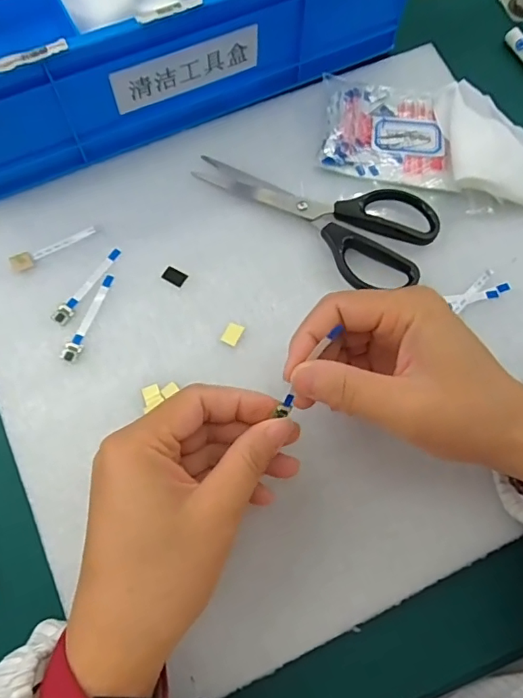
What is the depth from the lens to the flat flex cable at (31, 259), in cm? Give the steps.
Opposite edges: (9, 264), (95, 232)
Physical size across the view ~ 5.9 cm
Size in the image = sqrt((95 - 9)**2 + (264 - 232)**2) = 92 px
Focal length ~ 500 px
Depth = focal length * physical size / size in the image = 500 * 5.9 / 92 = 32.1 cm
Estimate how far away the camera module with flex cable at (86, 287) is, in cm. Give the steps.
Opposite edges: (119, 249), (56, 322)
Physical size across the view ~ 6.1 cm
Size in the image = sqrt((119 - 56)**2 + (322 - 249)**2) = 96 px
Depth = focal length * physical size / size in the image = 500 * 6.1 / 96 = 31.8 cm
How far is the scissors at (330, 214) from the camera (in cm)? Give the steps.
Opposite edges: (194, 175), (439, 219)
Physical size across the view ~ 16.5 cm
Size in the image = sqrt((439 - 194)**2 + (219 - 175)**2) = 249 px
Depth = focal length * physical size / size in the image = 500 * 16.5 / 249 = 33.1 cm
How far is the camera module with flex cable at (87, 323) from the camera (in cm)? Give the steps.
Opposite edges: (114, 276), (64, 361)
Physical size across the view ~ 6.0 cm
Size in the image = sqrt((114 - 64)**2 + (361 - 276)**2) = 99 px
Depth = focal length * physical size / size in the image = 500 * 6.0 / 99 = 30.3 cm
